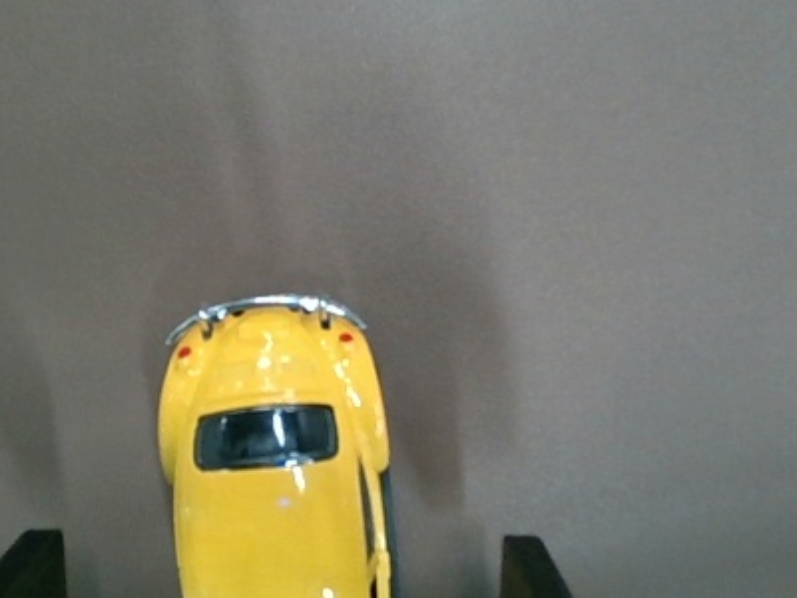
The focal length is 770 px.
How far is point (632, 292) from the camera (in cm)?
16.7
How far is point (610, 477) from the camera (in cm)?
17.1
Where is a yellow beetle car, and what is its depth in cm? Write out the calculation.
Location: (271, 411)
Endpoints: (176, 537), (389, 517)
Apparent size = sqrt((389 - 176)^2 + (537 - 517)^2) = 214 px
Real size: about 4.0 cm
Depth = focal length * real size / apparent size = 770 * 4.0 / 214 = 14.4 cm
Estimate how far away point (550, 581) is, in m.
0.128
